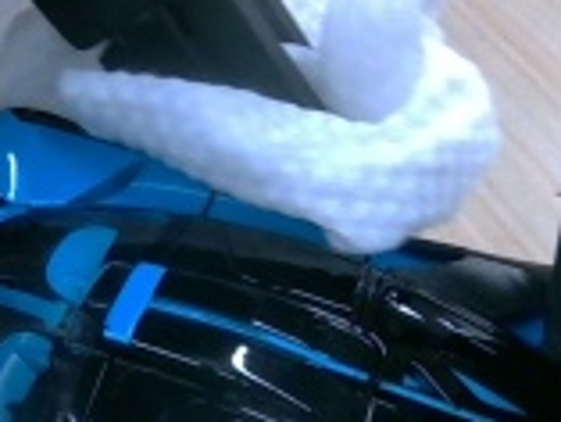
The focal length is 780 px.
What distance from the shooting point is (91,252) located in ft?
0.30

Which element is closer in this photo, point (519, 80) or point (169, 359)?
point (169, 359)

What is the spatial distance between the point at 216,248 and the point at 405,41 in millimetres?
39

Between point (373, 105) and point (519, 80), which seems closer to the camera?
point (373, 105)

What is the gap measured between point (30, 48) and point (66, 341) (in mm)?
57

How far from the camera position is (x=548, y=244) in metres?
0.15

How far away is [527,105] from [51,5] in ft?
0.36

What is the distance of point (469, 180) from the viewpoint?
115 mm

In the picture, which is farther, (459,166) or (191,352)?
(459,166)

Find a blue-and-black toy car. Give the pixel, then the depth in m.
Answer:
[198,409], 0.079 m

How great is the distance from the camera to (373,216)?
0.11 metres

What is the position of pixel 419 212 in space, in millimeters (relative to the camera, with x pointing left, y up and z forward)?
(-19, 0, 112)

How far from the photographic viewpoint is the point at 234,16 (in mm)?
109

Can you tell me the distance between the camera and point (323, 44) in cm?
11.4

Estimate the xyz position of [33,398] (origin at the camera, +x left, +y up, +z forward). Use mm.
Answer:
(26, -20, 80)

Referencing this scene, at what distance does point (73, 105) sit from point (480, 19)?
0.11 meters

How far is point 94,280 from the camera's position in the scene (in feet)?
0.29

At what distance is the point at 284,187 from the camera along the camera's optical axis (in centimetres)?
10.1
